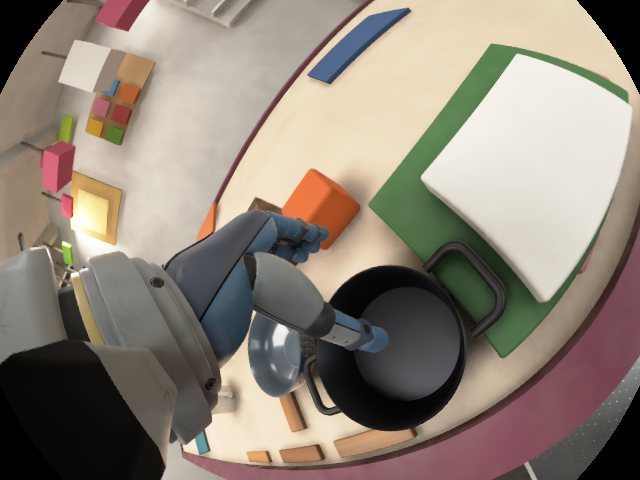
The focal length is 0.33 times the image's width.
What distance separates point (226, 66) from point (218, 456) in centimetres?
270.1

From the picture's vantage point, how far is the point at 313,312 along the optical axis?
0.085 metres

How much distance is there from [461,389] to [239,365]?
0.490 meters

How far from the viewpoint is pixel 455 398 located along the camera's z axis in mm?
132

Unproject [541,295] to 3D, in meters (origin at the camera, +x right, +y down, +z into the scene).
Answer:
(0.139, 0.035, 0.077)

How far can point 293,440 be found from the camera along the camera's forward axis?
0.806 feet

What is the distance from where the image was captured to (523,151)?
0.099 metres

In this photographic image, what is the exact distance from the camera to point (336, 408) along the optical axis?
175 millimetres

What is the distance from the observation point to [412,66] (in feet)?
0.971

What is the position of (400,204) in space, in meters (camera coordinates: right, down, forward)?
(0.086, -0.038, 0.214)

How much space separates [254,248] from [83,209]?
10.239 feet

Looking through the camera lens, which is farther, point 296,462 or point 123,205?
point 123,205

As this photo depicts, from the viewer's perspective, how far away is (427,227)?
0.183 m

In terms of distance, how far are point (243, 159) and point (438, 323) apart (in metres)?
1.135

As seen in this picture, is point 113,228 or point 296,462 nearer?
point 296,462

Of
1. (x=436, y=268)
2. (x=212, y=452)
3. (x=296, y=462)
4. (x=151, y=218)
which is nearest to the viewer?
(x=436, y=268)

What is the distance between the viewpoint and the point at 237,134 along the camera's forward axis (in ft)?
6.250

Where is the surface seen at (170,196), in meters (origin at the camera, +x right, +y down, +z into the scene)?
(-1.723, -0.501, 1.984)

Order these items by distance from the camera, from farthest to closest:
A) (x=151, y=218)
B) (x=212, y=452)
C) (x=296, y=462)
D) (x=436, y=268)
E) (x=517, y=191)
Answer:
(x=151, y=218) → (x=212, y=452) → (x=296, y=462) → (x=436, y=268) → (x=517, y=191)

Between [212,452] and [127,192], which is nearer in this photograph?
[212,452]

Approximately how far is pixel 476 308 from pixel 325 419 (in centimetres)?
25.1

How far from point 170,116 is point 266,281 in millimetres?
2376

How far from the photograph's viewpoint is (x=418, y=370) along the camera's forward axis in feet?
0.551
